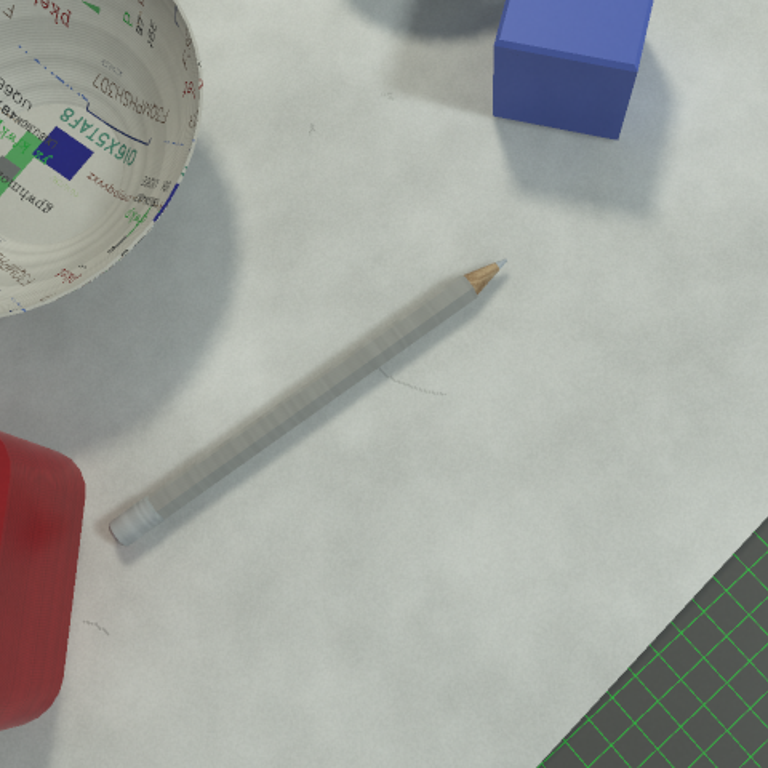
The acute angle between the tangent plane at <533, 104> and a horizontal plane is 90 deg.
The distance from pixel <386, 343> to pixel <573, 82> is 9.6 cm.
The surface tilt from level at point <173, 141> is 46 deg.
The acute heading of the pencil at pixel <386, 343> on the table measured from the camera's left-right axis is 35 deg.
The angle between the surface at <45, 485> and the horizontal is 90 deg.
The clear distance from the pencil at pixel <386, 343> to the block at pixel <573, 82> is 4.9 cm.
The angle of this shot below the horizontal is 75 deg.
